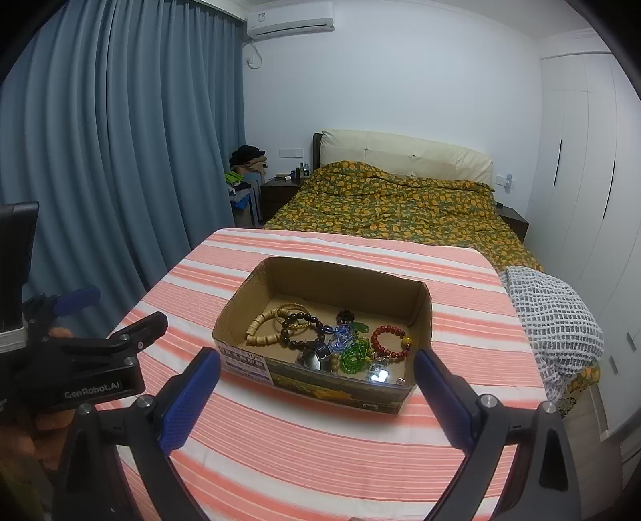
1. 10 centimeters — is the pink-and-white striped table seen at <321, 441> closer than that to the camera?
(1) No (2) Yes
1
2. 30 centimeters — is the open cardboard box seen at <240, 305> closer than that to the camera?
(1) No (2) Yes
1
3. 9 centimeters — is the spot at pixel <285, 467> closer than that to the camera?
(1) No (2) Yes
1
